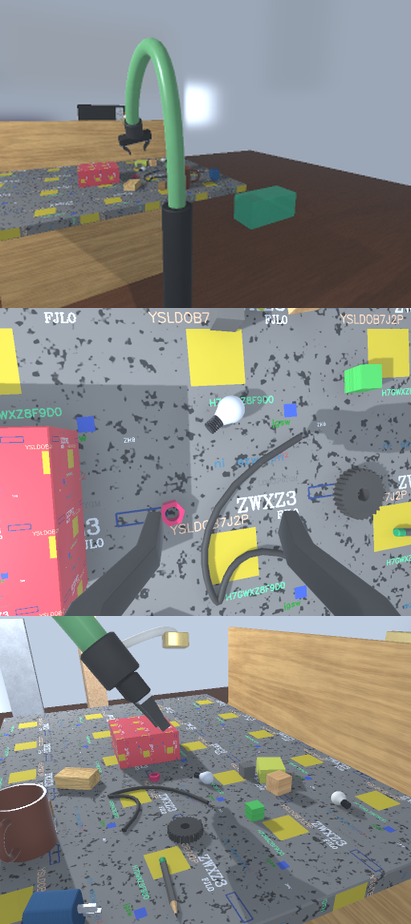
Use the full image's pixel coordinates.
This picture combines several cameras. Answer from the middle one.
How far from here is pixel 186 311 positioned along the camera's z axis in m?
0.226

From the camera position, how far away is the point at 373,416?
273 mm

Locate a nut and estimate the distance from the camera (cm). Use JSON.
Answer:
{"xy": [175, 519], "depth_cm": 23.0}

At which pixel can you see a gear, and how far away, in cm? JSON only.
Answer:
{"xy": [366, 495], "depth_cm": 26.7}

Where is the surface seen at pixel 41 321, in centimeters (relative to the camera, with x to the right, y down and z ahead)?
(-12.7, -10.9, 20.4)

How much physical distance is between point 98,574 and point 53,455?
4.79 inches

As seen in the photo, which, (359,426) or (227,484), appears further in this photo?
(359,426)

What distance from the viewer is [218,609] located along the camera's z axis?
0.251m

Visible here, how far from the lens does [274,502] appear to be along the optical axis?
256mm

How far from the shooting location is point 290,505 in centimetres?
26.0

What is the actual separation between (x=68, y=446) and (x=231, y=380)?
5.75 inches

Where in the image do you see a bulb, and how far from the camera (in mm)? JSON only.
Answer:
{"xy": [227, 413], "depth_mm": 219}

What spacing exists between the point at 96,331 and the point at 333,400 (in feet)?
0.738

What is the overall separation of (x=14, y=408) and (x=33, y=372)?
31 mm

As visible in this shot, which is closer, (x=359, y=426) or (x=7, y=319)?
(x=7, y=319)

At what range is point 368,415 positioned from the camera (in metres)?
0.272

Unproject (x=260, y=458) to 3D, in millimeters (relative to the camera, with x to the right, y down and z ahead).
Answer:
(51, -3, 244)

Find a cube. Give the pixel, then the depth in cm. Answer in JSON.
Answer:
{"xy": [227, 318], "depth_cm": 21.1}

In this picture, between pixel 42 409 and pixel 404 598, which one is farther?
pixel 404 598

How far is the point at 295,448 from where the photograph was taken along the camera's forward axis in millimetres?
257

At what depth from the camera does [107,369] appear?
8.51 inches
